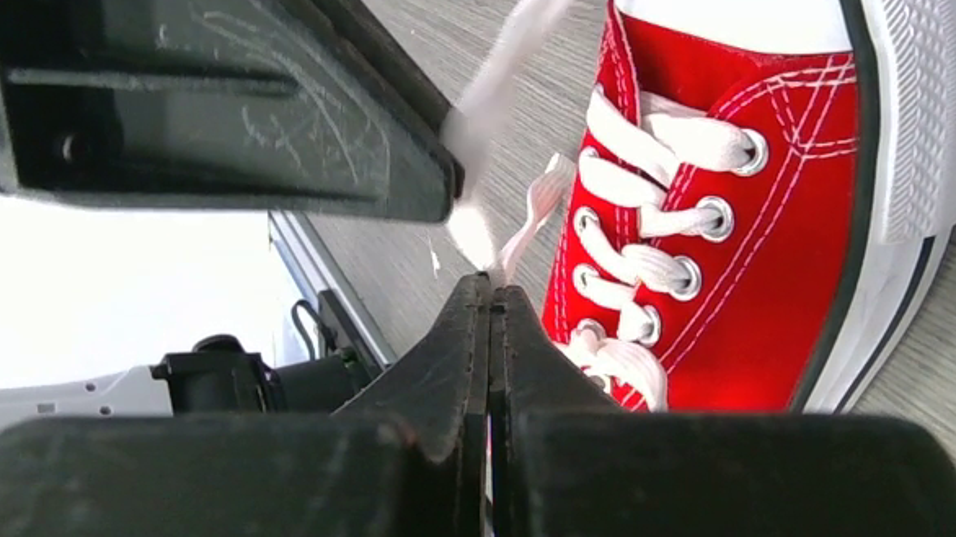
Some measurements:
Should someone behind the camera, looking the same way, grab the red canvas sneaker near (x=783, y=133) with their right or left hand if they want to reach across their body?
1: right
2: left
2
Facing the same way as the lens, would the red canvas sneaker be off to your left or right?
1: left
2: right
2
